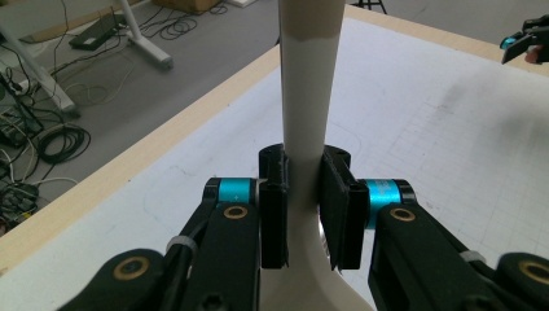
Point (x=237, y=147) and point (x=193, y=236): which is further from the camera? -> Point (x=237, y=147).
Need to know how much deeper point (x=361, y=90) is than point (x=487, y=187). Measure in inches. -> 5.3 inches.
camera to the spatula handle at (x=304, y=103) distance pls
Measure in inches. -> 3.2 inches.
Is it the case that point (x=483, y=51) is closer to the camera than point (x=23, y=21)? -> Yes.
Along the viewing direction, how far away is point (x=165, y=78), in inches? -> 64.2 inches.
